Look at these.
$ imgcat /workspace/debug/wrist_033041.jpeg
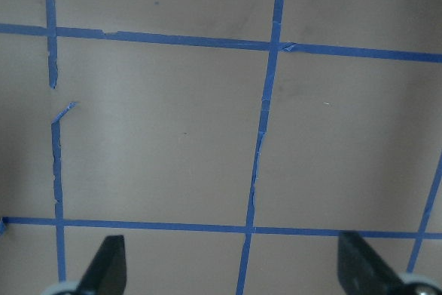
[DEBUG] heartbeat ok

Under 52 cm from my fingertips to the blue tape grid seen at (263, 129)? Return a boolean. true
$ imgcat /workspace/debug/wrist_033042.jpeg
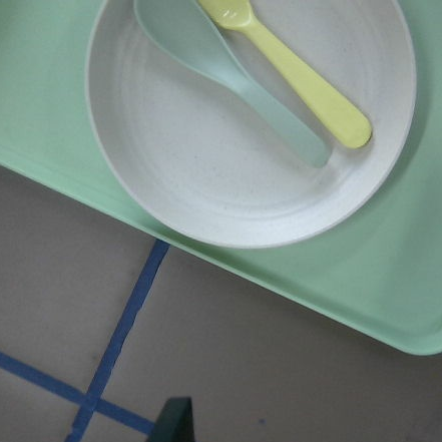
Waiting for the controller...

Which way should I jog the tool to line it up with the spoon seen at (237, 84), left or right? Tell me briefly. Left!
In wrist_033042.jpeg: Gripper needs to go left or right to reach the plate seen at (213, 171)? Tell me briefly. Left!
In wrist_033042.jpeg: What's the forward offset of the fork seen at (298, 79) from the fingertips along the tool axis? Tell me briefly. Something like 15.3 cm.
